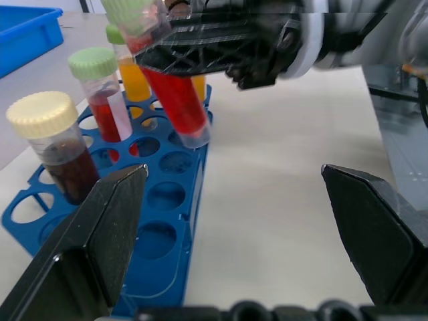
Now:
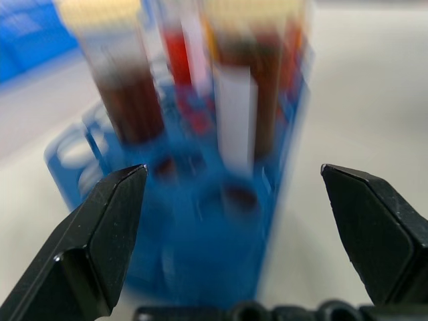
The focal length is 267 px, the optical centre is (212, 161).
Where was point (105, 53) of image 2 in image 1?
[50, 145]
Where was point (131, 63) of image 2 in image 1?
[70, 146]
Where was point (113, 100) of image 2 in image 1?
[58, 171]
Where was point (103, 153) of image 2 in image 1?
[51, 205]
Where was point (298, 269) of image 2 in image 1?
[206, 264]
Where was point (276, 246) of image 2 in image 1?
[192, 250]
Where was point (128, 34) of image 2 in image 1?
[67, 131]
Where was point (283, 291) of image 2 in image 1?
[197, 280]
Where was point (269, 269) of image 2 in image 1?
[188, 267]
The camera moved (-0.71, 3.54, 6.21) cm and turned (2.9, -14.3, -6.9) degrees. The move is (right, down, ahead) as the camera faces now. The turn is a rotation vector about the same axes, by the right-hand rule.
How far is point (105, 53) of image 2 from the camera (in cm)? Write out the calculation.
Match in image 1: (50, 145)
Lens distortion: small
With the camera's turn undone = (50, 145) rotated by (-2.9, 14.3, 6.9) degrees = (133, 146)
Parallax in y = 146 - 53 = 93 px
Pixels from centre = 146 - 161 = -15 px
Depth = (focal length * move down - pixels from centre * move ahead) / parallax = (267 * 3.54 - (-15) * 6.21) / 93 = (945.18 - (-93.15)) / 93 = 1038.33 / 93 = 11.2 cm
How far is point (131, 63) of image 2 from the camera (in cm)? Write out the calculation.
Match in image 1: (70, 146)
Lens distortion: small
With the camera's turn undone = (70, 146) rotated by (-2.9, 14.3, 6.9) degrees = (149, 149)
Parallax in y = 149 - 63 = 86 px
Pixels from centre = 149 - 161 = -12 px
Depth = (focal length * move down - pixels from centre * move ahead) / parallax = (267 * 3.54 - (-12) * 6.21) / 86 = (945.18 - (-74.52)) / 86 = 1019.7 / 86 = 11.9 cm
